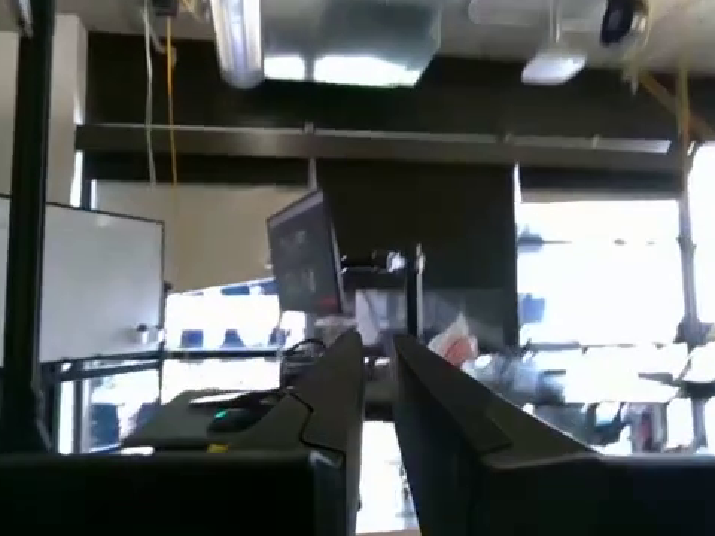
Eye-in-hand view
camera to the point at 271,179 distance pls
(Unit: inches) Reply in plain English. The estimated depth of the point at 271,179 from the camera is 136.5 in.
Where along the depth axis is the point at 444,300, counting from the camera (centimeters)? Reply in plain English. From where the picture was taken, the point at 444,300 is about 360.5 cm away.
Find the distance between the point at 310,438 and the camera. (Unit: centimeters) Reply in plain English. The point at 310,438 has a depth from the camera of 6.1 cm.
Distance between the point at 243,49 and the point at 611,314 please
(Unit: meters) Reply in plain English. Straight-line distance, the point at 243,49 to the point at 611,314: 3.265 m.
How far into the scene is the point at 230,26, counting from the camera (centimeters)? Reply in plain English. The point at 230,26 lies at roughly 272.6 cm from the camera.
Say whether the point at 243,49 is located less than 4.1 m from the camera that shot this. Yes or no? yes
